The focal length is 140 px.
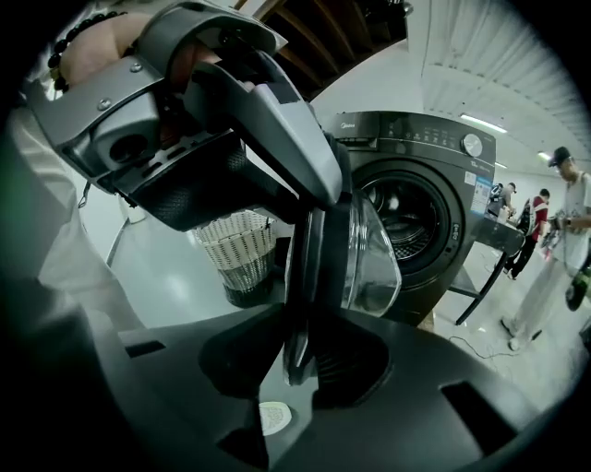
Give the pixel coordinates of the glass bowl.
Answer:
(369,258)

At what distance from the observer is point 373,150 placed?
0.368 m

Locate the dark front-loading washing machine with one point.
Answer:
[424, 213]

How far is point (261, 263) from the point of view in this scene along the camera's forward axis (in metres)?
0.649

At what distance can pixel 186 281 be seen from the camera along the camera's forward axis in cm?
81.7

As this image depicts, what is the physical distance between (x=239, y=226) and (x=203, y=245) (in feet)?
1.351

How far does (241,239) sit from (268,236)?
0.137 m

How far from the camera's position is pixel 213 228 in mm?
750

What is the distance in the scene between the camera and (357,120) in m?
0.353

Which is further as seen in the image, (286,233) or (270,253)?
(286,233)

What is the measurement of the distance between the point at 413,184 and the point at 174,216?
1.739 feet

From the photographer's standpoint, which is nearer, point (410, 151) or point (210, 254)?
point (410, 151)

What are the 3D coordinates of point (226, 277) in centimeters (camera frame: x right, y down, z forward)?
(-32.0, 20.0, 57.9)

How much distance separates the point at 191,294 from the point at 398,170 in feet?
4.012

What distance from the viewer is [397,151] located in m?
0.328

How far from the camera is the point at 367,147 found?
0.373 meters

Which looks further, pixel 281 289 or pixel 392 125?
pixel 281 289

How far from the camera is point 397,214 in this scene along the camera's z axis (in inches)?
30.28

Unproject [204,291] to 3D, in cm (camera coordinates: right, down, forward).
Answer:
(-58.8, 36.8, 75.5)
